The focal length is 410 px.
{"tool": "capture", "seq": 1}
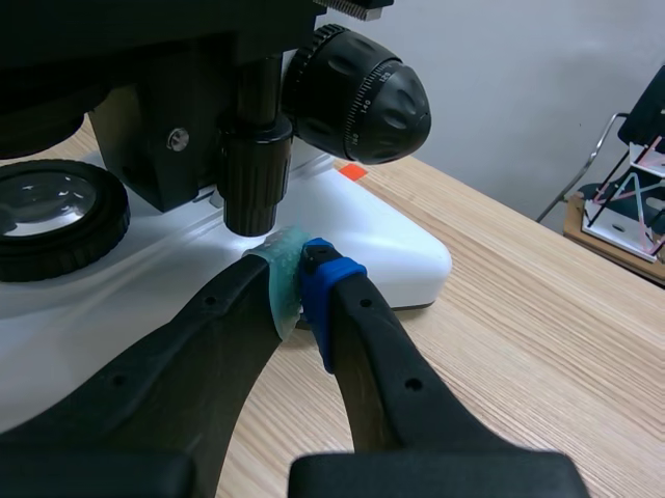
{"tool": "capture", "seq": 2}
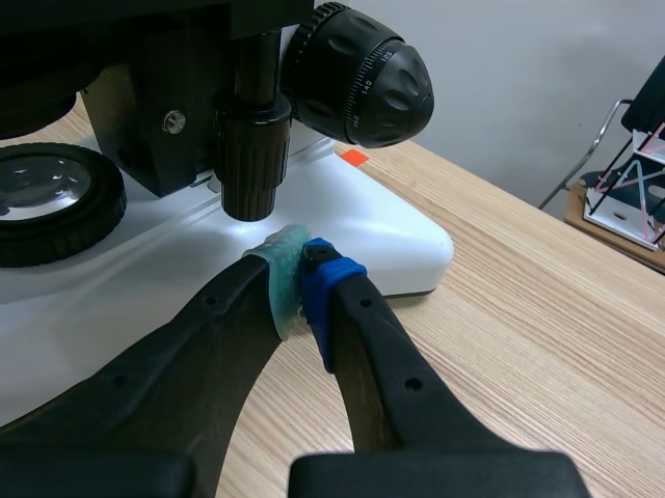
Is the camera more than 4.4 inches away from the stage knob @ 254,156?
yes

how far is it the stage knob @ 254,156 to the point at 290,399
~5.0 inches

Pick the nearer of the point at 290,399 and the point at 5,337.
the point at 5,337

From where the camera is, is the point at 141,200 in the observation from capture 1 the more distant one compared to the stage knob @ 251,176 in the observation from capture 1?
yes

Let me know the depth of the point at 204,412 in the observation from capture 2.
~3.2 inches

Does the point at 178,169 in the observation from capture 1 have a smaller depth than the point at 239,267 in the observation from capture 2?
no

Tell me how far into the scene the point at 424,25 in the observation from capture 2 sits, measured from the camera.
~41.9 inches

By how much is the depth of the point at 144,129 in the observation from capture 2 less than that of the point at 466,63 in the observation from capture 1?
36.2 inches

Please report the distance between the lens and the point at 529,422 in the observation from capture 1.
~8.8 inches

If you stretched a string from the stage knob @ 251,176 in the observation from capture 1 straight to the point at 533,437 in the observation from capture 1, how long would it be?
~8.0 inches

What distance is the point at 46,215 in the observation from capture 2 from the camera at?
~5.8 inches

